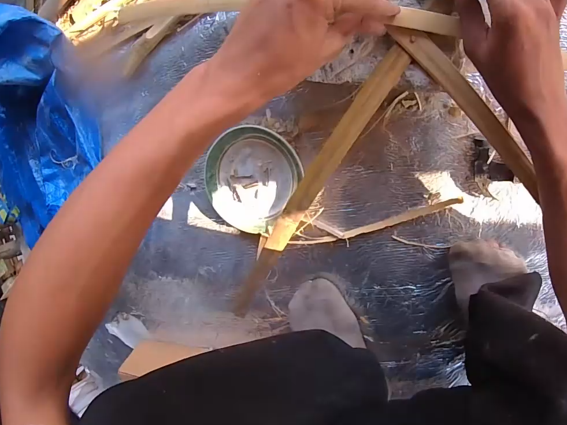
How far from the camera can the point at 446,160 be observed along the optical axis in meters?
0.368

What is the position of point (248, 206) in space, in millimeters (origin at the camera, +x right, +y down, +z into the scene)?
(-46, -8, 463)

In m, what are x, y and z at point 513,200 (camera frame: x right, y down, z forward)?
(0.266, -0.018, 0.353)

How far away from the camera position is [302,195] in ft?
1.139

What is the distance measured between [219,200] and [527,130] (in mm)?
371

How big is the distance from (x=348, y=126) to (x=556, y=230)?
21.1cm

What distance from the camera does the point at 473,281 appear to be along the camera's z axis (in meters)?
0.374

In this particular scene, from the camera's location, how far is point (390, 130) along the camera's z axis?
37.3 cm

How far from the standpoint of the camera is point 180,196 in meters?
0.506

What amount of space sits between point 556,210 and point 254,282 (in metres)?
0.337

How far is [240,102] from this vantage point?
0.216m

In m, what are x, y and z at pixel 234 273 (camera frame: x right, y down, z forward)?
(-0.073, 0.087, 0.514)

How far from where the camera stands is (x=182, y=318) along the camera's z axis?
0.576 metres

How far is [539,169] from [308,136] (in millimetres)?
259

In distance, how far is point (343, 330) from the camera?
0.455 meters

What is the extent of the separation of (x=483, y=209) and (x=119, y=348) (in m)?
0.764

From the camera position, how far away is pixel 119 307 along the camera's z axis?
25.15 inches
